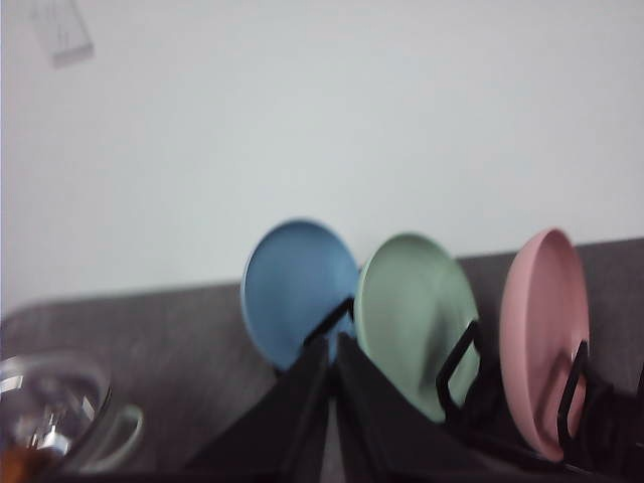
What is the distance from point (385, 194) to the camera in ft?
2.522

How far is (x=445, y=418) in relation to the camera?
45.9 cm

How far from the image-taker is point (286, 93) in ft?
2.428

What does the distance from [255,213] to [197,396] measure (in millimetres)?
346

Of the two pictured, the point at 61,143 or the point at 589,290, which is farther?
the point at 61,143

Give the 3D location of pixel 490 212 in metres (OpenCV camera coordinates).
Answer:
(0.262, -0.045, 0.749)

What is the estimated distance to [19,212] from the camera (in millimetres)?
944

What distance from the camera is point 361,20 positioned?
681 mm

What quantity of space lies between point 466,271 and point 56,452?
600 mm

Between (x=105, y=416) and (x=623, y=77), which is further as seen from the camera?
(x=623, y=77)

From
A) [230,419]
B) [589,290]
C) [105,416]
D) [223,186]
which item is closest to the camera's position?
[105,416]

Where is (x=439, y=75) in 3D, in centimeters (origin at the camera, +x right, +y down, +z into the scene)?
(16.1, -24.5, 68.0)

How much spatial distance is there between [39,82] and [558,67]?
0.868 meters

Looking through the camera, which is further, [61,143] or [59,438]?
[61,143]

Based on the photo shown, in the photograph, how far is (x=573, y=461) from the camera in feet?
1.269

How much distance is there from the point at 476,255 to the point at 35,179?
85.3cm

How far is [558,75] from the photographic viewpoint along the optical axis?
64.8cm

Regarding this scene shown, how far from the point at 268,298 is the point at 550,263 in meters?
0.313

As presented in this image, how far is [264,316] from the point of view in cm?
54.1

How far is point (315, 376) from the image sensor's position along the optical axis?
0.323 ft

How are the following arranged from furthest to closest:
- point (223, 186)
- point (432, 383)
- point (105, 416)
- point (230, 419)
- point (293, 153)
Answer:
1. point (223, 186)
2. point (293, 153)
3. point (230, 419)
4. point (432, 383)
5. point (105, 416)

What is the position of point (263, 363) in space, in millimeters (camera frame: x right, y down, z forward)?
(-96, 175, 645)

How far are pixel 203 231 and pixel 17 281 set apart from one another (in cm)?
49.7
